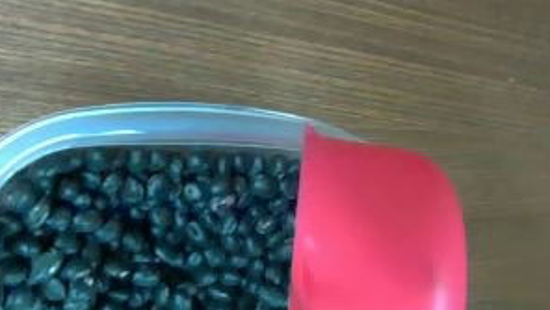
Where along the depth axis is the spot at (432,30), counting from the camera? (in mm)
The spot at (432,30) sits about 331 millimetres away.
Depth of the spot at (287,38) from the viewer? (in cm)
29.1 centimetres, roughly.
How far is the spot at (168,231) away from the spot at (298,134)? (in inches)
I'd say 2.6 inches.
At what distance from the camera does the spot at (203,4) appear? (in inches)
Its depth is about 10.7 inches.
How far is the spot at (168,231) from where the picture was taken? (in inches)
It's roughly 9.4 inches from the lens.
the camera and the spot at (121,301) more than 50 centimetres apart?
No.
